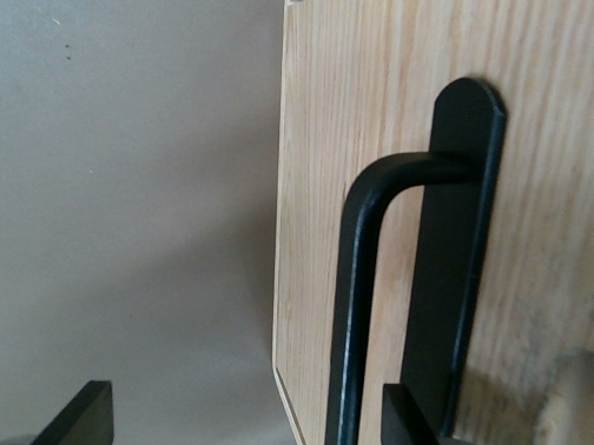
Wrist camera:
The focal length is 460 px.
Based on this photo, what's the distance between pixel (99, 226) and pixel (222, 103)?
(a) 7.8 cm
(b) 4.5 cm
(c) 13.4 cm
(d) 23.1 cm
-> c
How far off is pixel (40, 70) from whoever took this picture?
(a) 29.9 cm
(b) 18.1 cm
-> a
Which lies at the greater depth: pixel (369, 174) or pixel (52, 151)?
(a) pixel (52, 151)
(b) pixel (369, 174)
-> a
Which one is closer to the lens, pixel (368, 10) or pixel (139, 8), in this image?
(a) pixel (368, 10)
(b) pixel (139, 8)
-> a
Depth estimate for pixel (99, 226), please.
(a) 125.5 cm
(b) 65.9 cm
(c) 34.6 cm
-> c
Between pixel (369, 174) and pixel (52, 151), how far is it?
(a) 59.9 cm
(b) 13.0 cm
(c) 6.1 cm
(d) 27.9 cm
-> d
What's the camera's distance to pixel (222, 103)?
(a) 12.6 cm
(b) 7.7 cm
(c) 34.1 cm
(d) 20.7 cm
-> c
